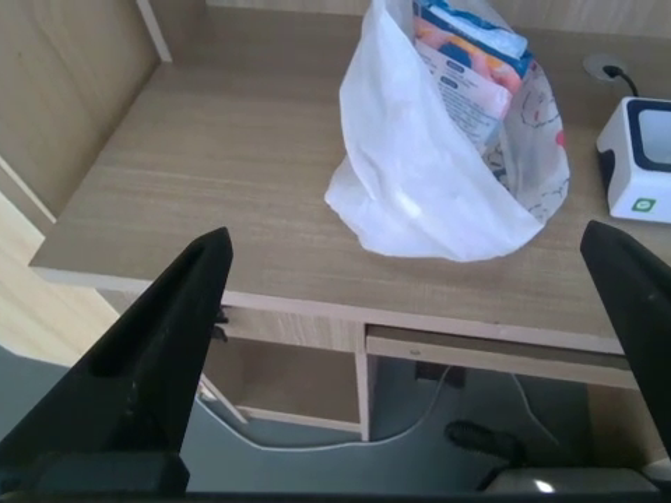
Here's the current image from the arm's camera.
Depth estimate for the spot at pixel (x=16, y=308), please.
Roughly 29.7 inches.
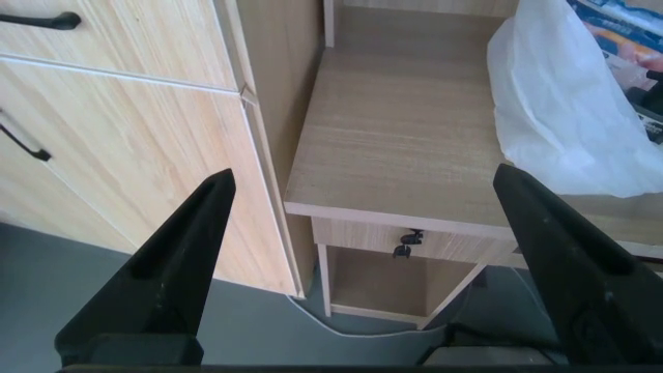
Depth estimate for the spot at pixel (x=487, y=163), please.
Roughly 17.5 inches.
